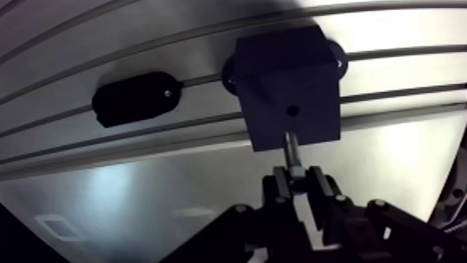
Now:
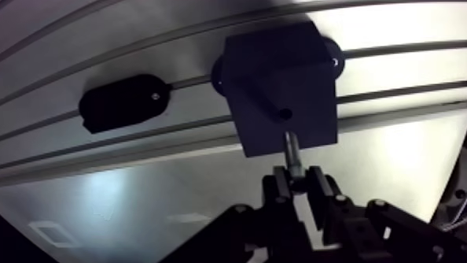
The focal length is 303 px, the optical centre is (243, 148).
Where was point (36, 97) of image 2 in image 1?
[49, 91]
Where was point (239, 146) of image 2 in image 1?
[248, 142]
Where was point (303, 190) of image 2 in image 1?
on the gripper
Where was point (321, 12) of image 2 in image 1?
[327, 17]
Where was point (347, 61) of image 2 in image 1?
[350, 62]
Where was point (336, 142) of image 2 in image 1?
[339, 139]
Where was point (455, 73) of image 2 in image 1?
[453, 76]
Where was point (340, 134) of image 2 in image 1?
[343, 132]
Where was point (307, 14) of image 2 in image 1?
[313, 18]
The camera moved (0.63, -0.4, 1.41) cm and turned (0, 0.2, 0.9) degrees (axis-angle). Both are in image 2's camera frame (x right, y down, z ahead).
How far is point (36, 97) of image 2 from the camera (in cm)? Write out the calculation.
Match in image 1: (49, 91)
Lens distortion: too large to triangulate
Depth ≈ 28.1 cm
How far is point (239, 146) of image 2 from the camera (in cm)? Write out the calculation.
Match in image 1: (248, 142)
Lens distortion: small
With the camera's turn undone = (248, 142) rotated by (0, -0.2, -0.9) degrees = (247, 142)
Disparity in x = 247 - 239 = 8 px, too small to triangulate
Depth ≈ 32.1 cm
